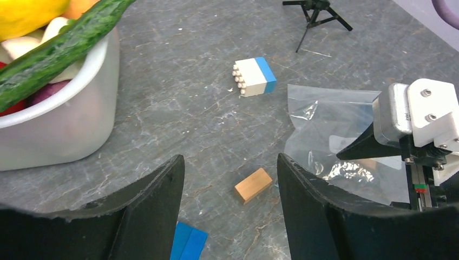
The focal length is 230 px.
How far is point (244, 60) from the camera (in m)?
0.44
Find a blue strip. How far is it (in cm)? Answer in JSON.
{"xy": [270, 78], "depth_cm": 42.4}
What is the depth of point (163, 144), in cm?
36.9
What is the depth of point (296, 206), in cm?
10.3
